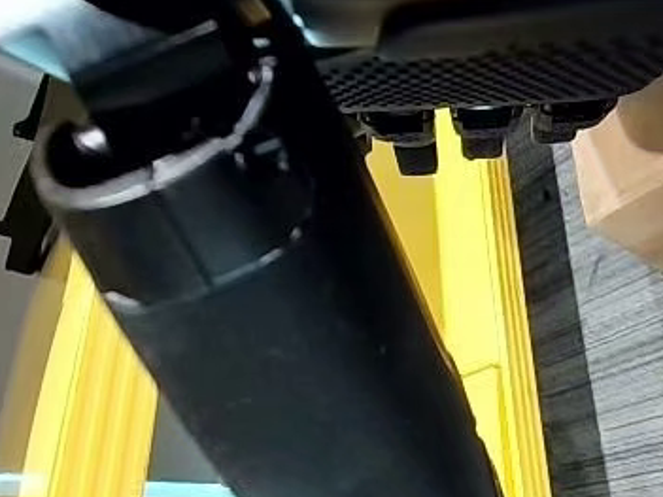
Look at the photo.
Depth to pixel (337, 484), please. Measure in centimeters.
8.3 cm
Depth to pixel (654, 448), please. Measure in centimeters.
59.5 cm
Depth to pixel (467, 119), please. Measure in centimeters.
12.1 cm
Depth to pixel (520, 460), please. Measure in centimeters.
55.5 cm
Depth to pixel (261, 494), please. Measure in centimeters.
8.5 cm
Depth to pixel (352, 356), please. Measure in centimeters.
7.6 cm
